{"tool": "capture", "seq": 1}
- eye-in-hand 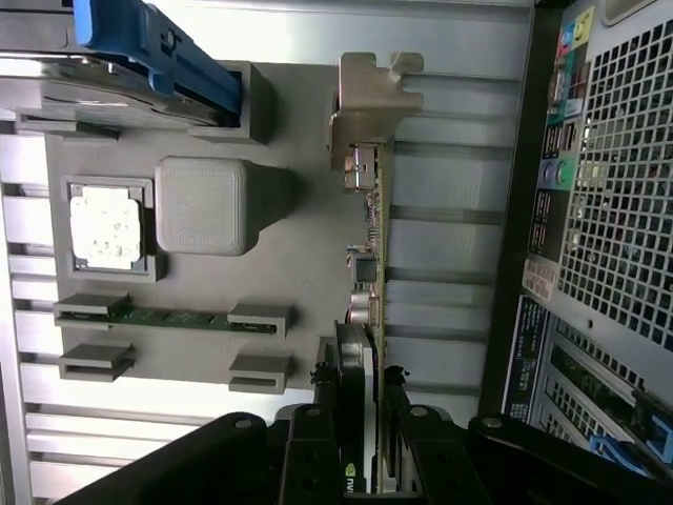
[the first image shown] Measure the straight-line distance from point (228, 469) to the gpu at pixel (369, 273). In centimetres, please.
8.0 cm.
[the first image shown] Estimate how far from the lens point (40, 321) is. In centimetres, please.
29.4 cm.
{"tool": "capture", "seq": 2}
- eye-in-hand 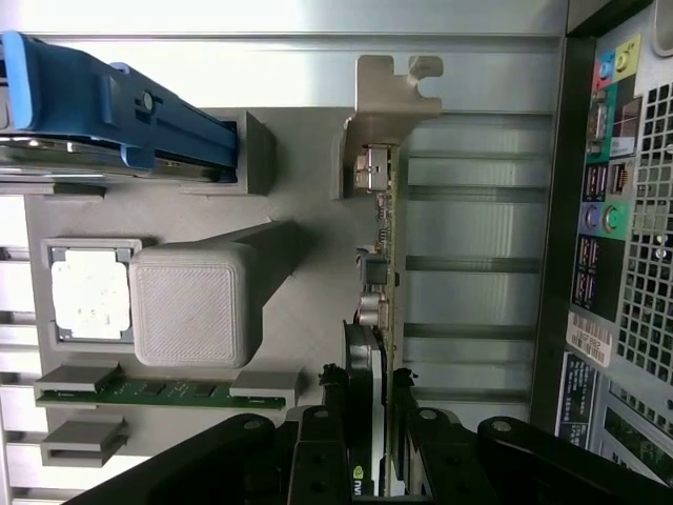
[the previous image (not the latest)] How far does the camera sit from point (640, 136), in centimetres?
15.8 cm.
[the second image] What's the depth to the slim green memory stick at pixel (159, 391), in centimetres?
23.3 cm.
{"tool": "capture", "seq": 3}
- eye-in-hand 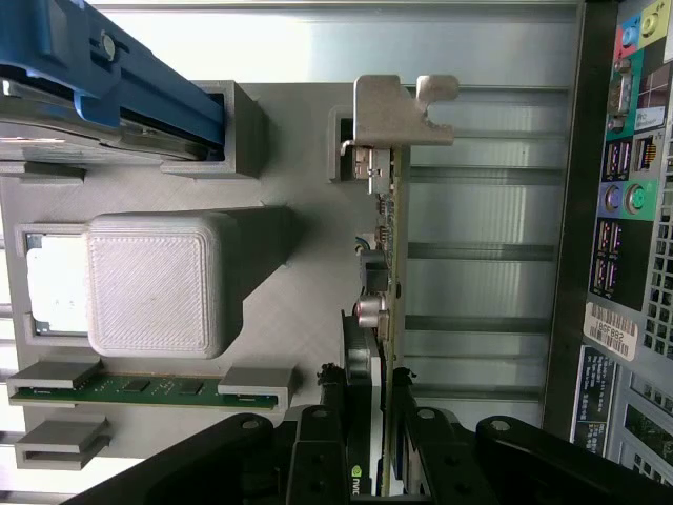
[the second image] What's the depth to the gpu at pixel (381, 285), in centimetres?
14.8 cm.
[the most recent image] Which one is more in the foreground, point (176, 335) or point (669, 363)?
Point (176, 335).
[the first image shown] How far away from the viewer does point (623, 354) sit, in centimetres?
15.7 cm.
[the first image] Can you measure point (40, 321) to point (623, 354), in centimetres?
35.0 cm.
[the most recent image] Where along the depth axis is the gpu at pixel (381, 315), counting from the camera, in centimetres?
14.0 cm.
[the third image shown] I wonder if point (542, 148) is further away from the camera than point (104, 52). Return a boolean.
True
